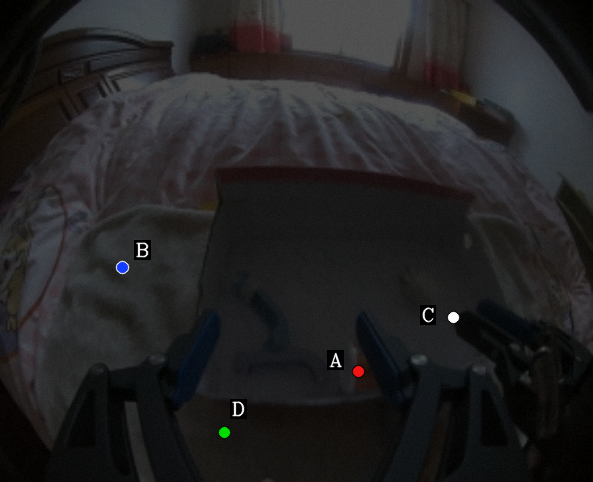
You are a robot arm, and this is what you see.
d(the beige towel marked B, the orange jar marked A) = 0.239 meters
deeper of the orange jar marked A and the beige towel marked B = the beige towel
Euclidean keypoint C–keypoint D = 0.245 meters
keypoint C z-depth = 0.191 meters
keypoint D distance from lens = 0.131 meters
